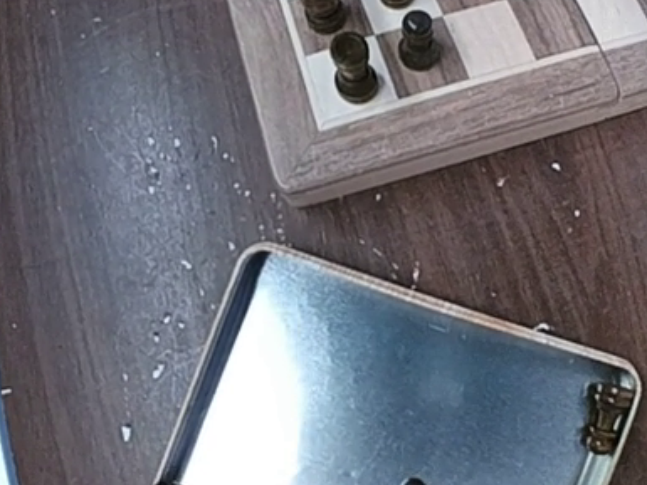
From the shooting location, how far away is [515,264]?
0.728ft

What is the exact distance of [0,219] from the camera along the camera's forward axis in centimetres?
25.9

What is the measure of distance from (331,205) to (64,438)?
16.2cm

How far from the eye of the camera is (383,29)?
22.0cm

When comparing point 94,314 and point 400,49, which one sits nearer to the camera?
point 400,49

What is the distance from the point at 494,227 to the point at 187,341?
0.136m

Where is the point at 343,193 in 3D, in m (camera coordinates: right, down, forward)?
(0.008, -0.019, 0.229)

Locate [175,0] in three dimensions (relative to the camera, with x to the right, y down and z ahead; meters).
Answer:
(-0.074, -0.123, 0.266)

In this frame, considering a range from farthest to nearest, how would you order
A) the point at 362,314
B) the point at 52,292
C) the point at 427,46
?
the point at 52,292
the point at 362,314
the point at 427,46

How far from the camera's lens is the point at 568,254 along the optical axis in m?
0.220

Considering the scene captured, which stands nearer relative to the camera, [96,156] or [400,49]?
[400,49]

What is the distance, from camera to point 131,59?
0.264 m

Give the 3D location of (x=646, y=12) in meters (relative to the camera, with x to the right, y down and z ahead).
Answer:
(0.141, -0.095, 0.206)

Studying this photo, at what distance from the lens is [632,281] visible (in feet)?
0.701

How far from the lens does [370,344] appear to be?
0.729ft

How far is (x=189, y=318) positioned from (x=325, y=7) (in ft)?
0.454

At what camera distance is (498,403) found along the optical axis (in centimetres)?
21.1

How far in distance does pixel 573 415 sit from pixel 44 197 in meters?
0.258

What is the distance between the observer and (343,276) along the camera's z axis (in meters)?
0.226

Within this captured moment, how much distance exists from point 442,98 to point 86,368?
191 millimetres

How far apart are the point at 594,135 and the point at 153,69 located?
207mm

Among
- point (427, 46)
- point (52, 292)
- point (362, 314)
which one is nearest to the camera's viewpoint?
point (427, 46)
